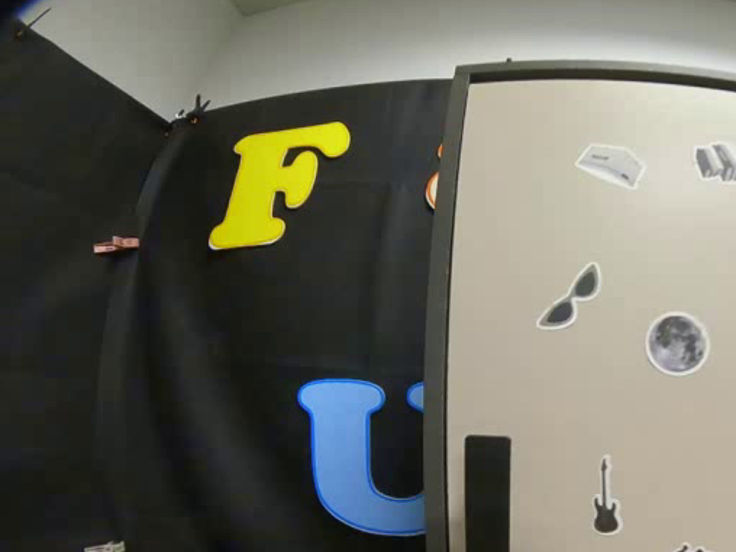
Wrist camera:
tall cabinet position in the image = column 670, row 426
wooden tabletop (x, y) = not found
